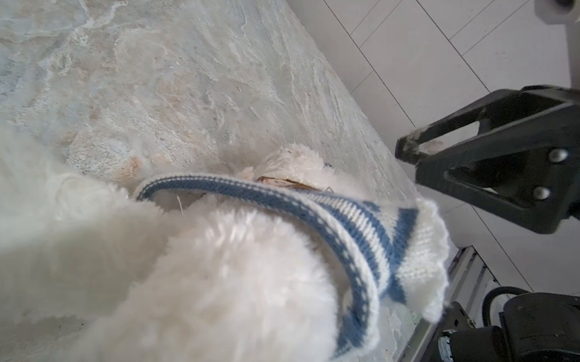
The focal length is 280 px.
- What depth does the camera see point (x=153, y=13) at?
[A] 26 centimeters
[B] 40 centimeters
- [B]
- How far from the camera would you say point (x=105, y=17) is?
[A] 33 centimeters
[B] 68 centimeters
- [A]
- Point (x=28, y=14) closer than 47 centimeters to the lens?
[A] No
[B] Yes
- [B]
